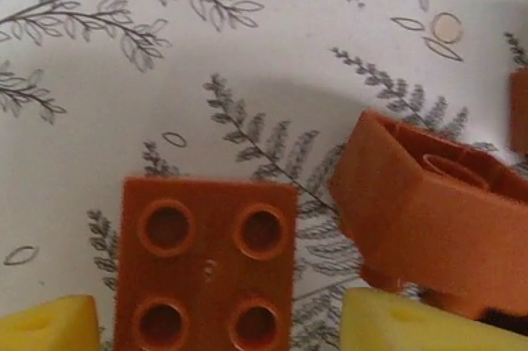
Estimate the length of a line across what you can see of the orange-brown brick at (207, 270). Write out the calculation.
Physical size ≈ 3.0 cm
Opposite edges: (119, 266), (291, 274)
Apparent size = sqrt((291 - 119)^2 + (274 - 266)^2) = 172 px
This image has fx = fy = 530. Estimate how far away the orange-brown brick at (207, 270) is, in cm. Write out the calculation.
Depth = focal length * physical size / apparent size = 530 * 3.0 / 172 = 9.2 cm
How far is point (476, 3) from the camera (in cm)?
12.4
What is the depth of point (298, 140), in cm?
11.6
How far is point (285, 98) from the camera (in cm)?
11.6
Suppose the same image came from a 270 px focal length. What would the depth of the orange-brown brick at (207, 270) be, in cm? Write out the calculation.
Depth = focal length * physical size / apparent size = 270 * 3.0 / 172 = 4.7 cm
